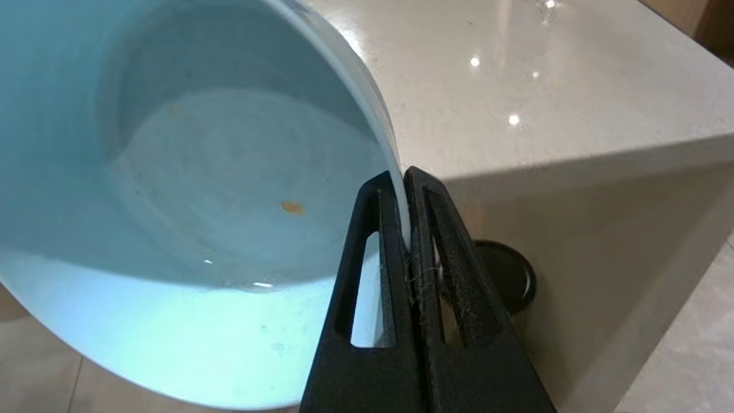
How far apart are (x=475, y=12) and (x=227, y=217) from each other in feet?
2.017

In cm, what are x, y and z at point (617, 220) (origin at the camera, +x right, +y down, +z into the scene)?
(37.1, 2.1, 75.0)

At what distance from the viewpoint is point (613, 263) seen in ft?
2.550

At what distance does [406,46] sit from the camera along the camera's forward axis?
2.088 ft

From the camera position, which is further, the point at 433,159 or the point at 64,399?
the point at 64,399

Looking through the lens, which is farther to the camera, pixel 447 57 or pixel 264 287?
pixel 447 57

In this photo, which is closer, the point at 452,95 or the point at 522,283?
the point at 452,95

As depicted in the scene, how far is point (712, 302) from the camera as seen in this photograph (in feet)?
4.307

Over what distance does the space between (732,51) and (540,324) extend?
73.73 inches

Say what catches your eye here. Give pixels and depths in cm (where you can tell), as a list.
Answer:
- dish (130, 157): 17.7 cm
- scraps (292, 208)

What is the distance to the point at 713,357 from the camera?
1.211 metres

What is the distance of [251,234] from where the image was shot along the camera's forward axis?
187 mm

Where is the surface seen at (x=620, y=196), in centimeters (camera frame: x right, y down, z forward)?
(36.5, -1.5, 72.9)

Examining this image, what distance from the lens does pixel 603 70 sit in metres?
0.575

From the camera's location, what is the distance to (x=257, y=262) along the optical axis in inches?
7.43

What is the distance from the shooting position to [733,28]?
7.138 ft

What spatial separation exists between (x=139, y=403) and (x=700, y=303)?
143.7 centimetres

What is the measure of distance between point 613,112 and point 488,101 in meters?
0.125
